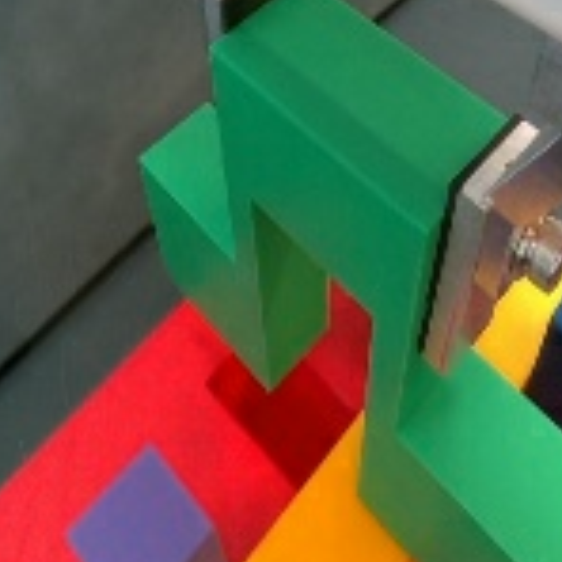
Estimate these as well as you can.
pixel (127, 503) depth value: 16.3 centimetres
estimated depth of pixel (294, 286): 19.3 centimetres
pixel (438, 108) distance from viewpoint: 12.9 centimetres
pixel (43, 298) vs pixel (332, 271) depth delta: 19.1 centimetres
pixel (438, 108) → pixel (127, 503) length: 11.2 centimetres
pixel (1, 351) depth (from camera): 32.3 centimetres
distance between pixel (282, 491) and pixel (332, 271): 9.8 centimetres
